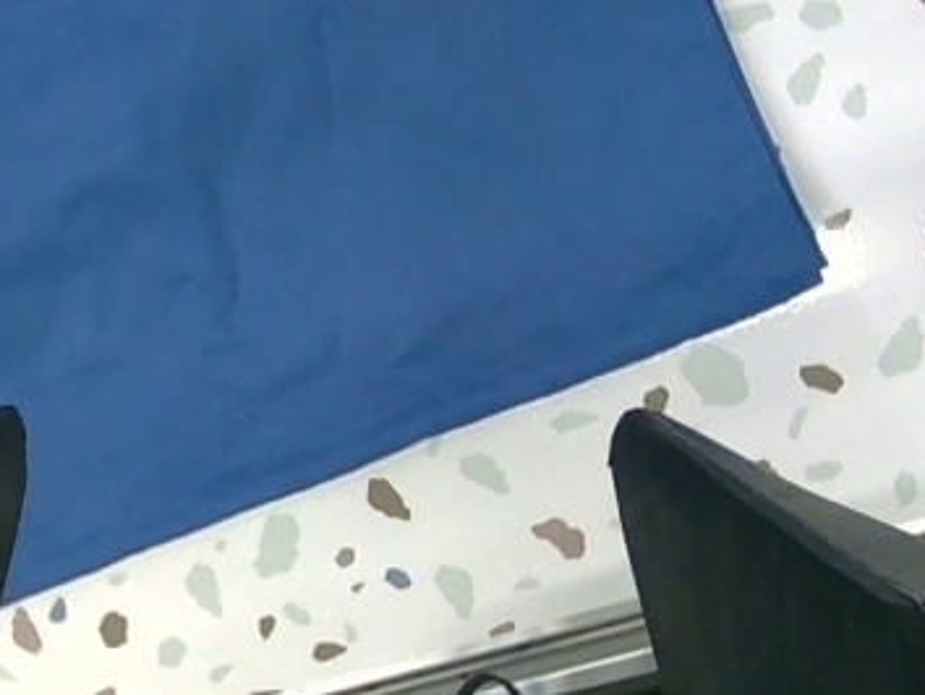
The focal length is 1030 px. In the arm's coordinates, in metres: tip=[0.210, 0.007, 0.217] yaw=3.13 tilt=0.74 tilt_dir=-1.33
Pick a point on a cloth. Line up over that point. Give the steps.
Cloth: at (197, 64)
Going straight down, the gripper lands at: (460, 263)
Gap right in the image: about -0.090 m
Gap up in the image: about 0.067 m
Image right, in the arm's axes = (cos(yaw), sin(yaw)) = (cos(3.13), sin(3.13)) = (-1.000, 0.012)
Image up, in the arm's axes = (-sin(yaw), cos(yaw)) = (-0.012, -1.000)
Move = gap right * image right + gap up * image up = -0.090 * (-1.000, 0.012) + 0.067 * (-0.012, -1.000) = (0.089, -0.068) m
Target = tip + move = (0.210, 0.007) + (0.089, -0.068) = (0.299, -0.061) m
Length of the move = sqrt(0.089^2 + (-0.068)^2) = 0.112 m
Lined up already (within 0.02 m)? 0.112 >= 0.02, so no
